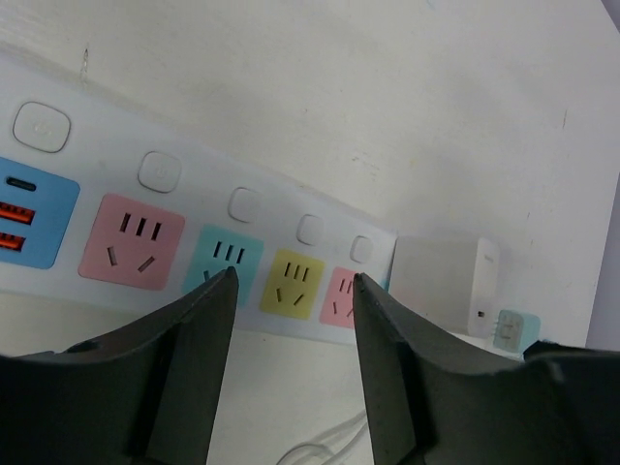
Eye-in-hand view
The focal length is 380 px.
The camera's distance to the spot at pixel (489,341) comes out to four hundred six millimetres.
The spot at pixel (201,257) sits one hundred seventy millimetres from the camera.
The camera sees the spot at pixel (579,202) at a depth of five hundred twelve millimetres.
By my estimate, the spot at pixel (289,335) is two hundred seven millimetres from the camera.
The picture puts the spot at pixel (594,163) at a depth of five hundred twenty-five millimetres.
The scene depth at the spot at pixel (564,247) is four hundred ninety-eight millimetres.
